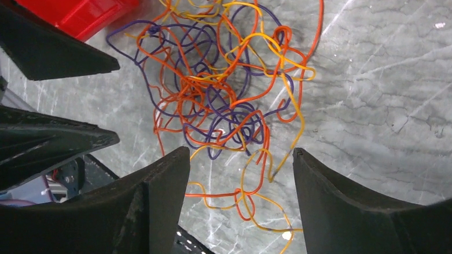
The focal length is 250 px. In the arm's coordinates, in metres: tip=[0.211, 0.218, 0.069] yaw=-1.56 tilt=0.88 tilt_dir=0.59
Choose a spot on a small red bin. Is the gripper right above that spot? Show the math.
Small red bin: at (78, 6)
Spot straight below the gripper: (284, 133)
Error right in the image ≈ -0.197 m
Error up in the image ≈ 0.113 m
Image right, in the arm's axes = (cos(yaw), sin(yaw)) = (cos(-1.56), sin(-1.56)) = (0.011, -1.000)
Image up, in the arm's axes = (-sin(yaw), cos(yaw)) = (1.000, 0.011)
Move = error right * image right + error up * image up = -0.197 * (0.011, -1.000) + 0.113 * (1.000, 0.011) = (0.111, 0.198) m
New position = tip + move = (0.211, 0.218) + (0.111, 0.198) = (0.322, 0.416) m
Distance to move = sqrt(0.111^2 + 0.198^2) = 0.227 m
Lined up (within 0.02 m)? 0.227 >= 0.02, so no
